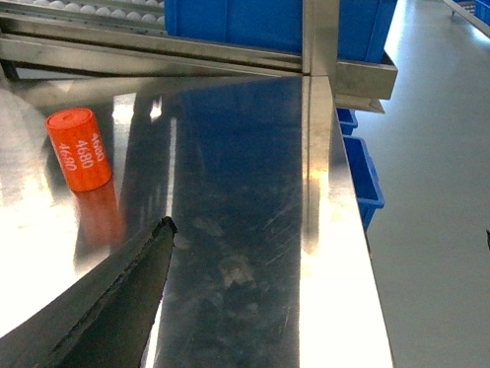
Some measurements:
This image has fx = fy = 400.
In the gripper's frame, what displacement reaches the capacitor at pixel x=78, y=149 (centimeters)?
In gripper coordinates, the offset from the fingertips to the capacitor at pixel x=78, y=149 is 24.3 centimeters to the left, 14.7 centimeters down and 27.5 centimeters forward.

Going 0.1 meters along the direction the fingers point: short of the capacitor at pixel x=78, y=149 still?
yes

